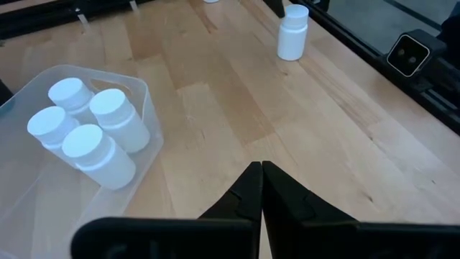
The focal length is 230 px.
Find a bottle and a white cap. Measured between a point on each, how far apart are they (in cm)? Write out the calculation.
Bottle: at (295, 22), depth ≈ 31.6 cm
White cap: at (69, 93), depth ≈ 24.5 cm
Offset across the image ≈ 28.1 cm
Depth offset = 31.6 − 24.5 = 7.1 cm
Distance = √(offset across the image² + depth offset²) = √(28.1² + 7.1²) = 29.0 cm
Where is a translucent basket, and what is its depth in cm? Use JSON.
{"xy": [52, 198], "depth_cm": 25.4}
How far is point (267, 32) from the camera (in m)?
0.413
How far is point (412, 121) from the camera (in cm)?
28.1
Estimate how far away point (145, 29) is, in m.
0.445
